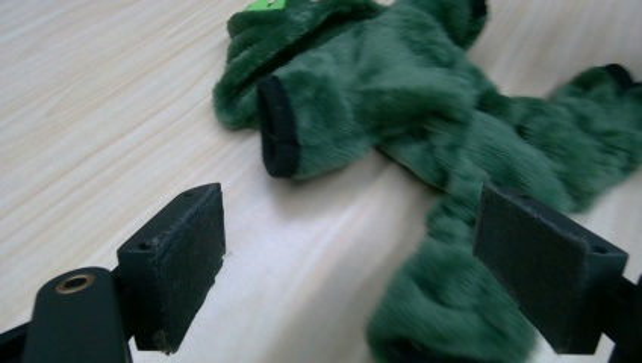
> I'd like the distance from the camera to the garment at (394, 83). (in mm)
Approximately 163 mm.
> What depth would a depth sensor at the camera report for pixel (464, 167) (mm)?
Approximately 161 mm.
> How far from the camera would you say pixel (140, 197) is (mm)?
Approximately 180 mm.
